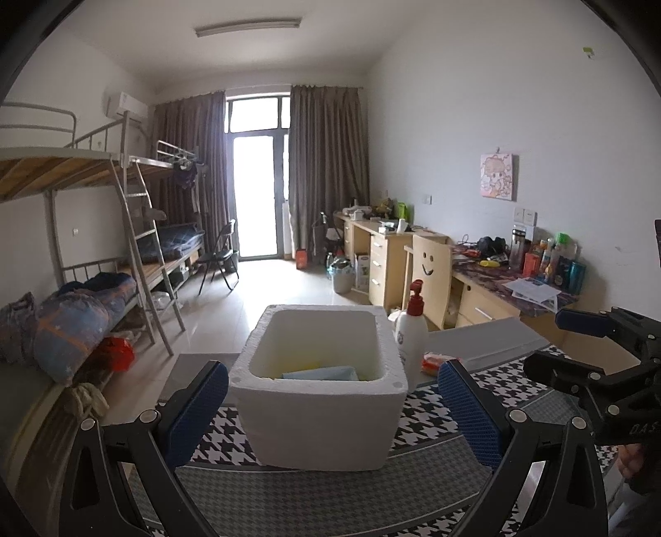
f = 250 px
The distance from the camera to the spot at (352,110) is 3.2 meters.
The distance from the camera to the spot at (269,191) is 3.6 meters.
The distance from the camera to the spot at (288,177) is 3.4 meters.
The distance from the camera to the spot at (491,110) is 1.1 meters.
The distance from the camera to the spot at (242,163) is 3.3 meters.
